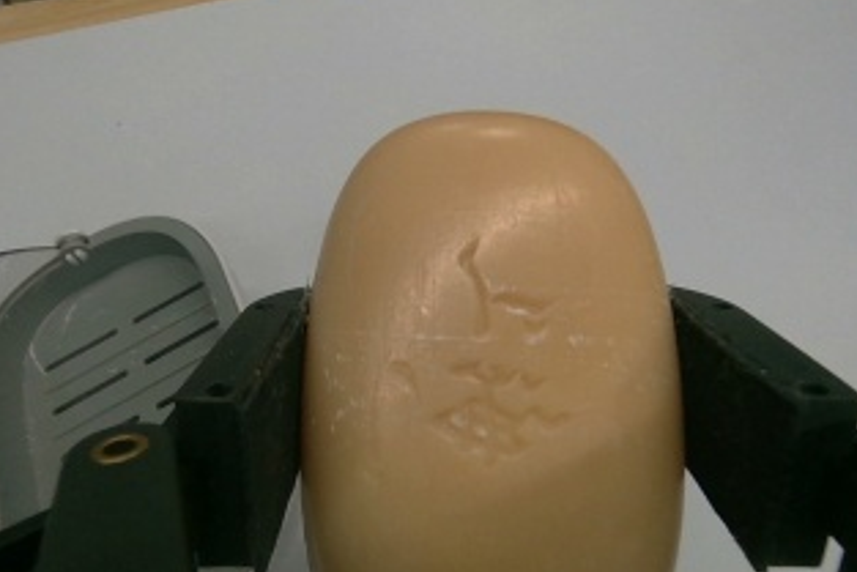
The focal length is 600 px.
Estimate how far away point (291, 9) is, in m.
0.356
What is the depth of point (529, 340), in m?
0.079
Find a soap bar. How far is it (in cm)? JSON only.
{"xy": [491, 442], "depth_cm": 7.5}
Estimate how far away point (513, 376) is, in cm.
7.7
